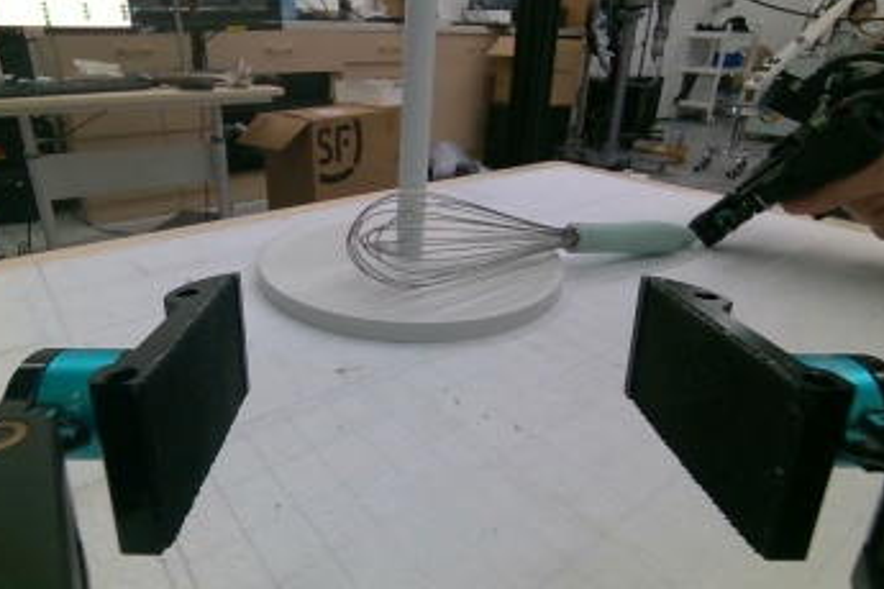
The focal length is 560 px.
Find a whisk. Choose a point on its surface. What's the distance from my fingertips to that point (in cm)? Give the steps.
Where the fingertips would meet: at (432, 318), depth ~ 11.4 cm
Whisk: at (426, 239), depth ~ 42.1 cm
Ahead = object depth - fingertip depth = 42.1 - 11.4 = 30.7 cm
Right of the fingertips ~ 2.2 cm
Down from the fingertips ~ -3.9 cm
Total distance = sqrt(ahead**2 + right**2 + down**2) = sqrt(30.7**2 + 2.2**2 + (-3.9)**2) = 31.0 cm
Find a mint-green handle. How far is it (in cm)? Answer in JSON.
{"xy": [613, 236], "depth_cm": 40.6}
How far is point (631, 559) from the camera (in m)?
0.180
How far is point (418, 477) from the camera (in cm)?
21.2
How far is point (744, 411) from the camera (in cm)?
7.6
